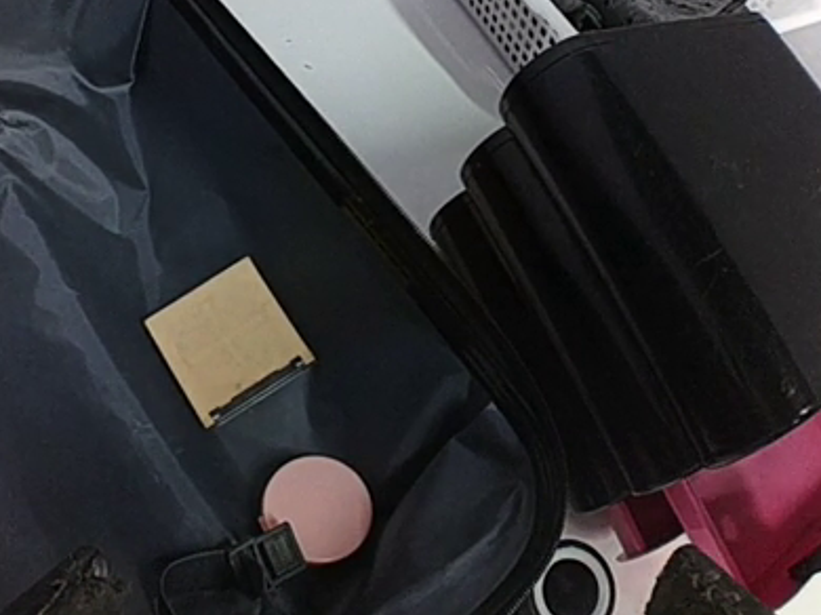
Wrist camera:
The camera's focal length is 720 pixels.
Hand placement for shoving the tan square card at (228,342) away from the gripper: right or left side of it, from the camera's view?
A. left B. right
B. right
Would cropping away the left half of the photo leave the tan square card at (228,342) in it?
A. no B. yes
A. no
